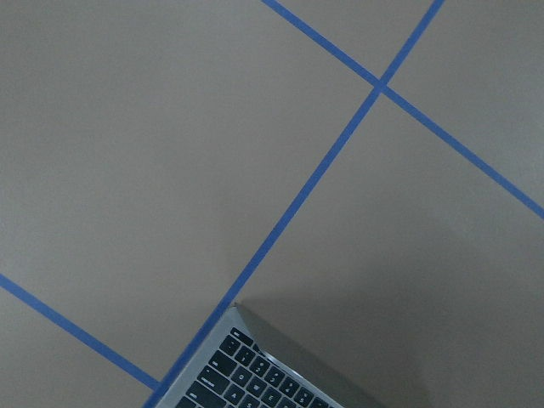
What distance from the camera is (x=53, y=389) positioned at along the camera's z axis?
39.3 cm

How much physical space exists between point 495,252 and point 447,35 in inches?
9.99

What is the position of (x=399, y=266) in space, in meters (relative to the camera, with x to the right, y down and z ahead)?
(0.140, 0.067, 0.436)

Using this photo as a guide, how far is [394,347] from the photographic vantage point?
1.422 feet

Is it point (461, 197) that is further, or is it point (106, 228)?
point (461, 197)

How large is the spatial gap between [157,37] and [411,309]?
1.318 feet

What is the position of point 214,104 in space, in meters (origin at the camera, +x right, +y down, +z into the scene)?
(-0.061, -0.108, 0.420)

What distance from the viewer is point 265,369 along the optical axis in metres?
0.40

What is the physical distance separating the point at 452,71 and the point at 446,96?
0.03 metres

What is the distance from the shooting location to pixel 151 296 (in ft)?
1.33

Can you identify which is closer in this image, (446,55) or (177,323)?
(177,323)

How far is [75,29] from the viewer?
407mm

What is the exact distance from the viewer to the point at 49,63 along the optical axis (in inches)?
15.87

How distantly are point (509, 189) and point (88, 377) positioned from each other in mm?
500

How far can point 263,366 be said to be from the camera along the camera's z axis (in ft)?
1.33

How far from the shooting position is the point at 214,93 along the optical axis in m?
0.42

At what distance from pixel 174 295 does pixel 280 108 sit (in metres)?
0.23

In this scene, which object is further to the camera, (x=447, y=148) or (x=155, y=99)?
(x=447, y=148)

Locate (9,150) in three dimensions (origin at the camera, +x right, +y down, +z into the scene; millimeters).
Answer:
(-264, -56, 396)

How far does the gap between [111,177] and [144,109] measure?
7.8cm

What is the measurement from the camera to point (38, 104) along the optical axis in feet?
1.31
